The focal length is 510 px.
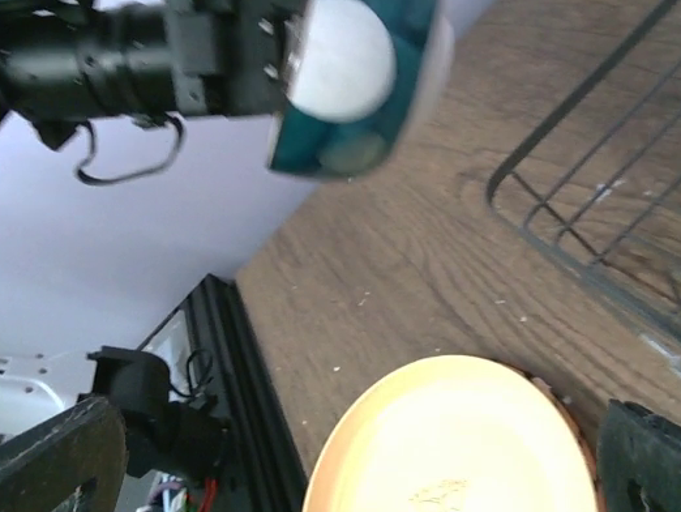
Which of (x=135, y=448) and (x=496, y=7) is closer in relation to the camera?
(x=135, y=448)

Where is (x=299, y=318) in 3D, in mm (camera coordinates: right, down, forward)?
(-44, 67, 553)

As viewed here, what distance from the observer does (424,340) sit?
1.379ft

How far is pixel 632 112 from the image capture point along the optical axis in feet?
1.297

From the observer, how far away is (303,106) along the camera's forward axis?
0.181m

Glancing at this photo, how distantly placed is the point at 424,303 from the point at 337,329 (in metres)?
0.101

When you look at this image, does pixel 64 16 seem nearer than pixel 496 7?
Yes

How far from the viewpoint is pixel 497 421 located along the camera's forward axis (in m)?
0.322

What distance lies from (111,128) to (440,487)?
553 mm

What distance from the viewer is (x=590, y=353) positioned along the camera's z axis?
32.2 centimetres

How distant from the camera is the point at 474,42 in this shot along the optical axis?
624 mm

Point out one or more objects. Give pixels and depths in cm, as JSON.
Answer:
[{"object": "rack", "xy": [669, 195], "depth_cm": 34.3}, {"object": "held bowl", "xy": [354, 54], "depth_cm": 17.4}]

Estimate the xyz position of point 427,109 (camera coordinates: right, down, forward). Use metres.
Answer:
(0.035, -0.060, 0.204)

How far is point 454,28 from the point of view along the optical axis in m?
0.721

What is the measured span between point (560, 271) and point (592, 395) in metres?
0.097

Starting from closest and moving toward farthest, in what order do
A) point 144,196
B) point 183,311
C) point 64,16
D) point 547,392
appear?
point 64,16 < point 547,392 < point 144,196 < point 183,311

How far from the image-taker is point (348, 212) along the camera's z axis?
60.1 centimetres

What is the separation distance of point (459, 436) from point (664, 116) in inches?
11.28
